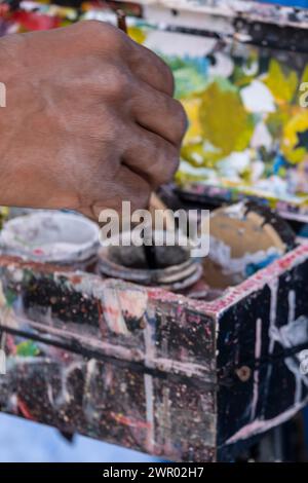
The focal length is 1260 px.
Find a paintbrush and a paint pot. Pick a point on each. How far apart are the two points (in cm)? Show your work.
Paintbrush: at (147, 248), depth ≈ 79.8 cm
Paint pot: at (139, 268), depth ≈ 81.0 cm
Gap across the image ≈ 1.4 cm
Depth gap = 81.0 - 79.8 = 1.2 cm
Straight-line distance = √(gap across the image² + depth gap²) = √(1.4² + 1.2²) = 1.8 cm
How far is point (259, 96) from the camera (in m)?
0.863
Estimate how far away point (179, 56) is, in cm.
88.8
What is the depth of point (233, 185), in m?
0.890
